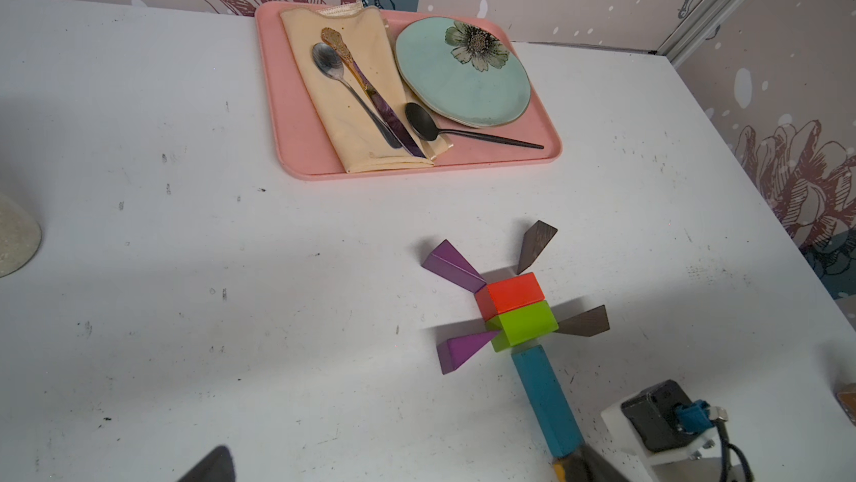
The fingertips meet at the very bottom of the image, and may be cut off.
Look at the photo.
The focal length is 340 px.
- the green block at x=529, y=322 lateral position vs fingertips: 127mm right
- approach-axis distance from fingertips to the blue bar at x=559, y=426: 158mm
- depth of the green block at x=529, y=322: 336mm
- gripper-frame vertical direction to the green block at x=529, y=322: down
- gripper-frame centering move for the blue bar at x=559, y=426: 148mm right; 179mm down
